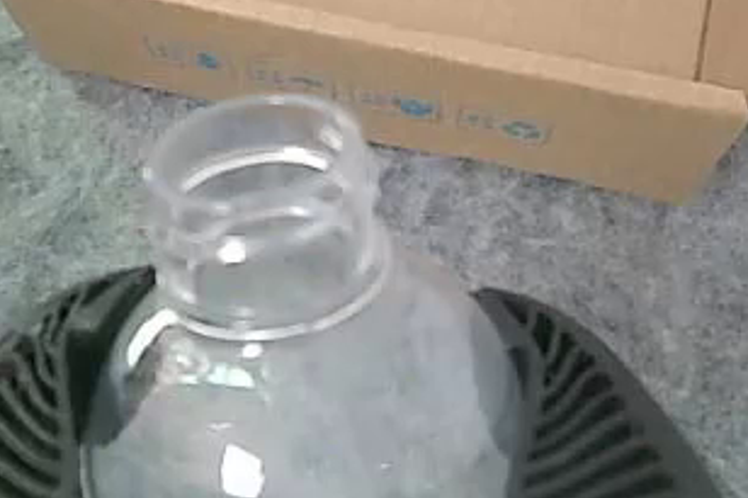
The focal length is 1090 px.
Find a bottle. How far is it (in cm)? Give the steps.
Pixel: (304, 409)
Opposite edges: (93, 404), (516, 404)
Size in the image = 516 − 93 = 423 px
Physical size ≈ 4.4 cm
Distance = focal length × physical size ÷ size in the image = 1090 × 4.4 ÷ 423 = 11.3 cm
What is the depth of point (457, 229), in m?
0.252
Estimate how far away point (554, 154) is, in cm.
23.9
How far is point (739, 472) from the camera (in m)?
0.228
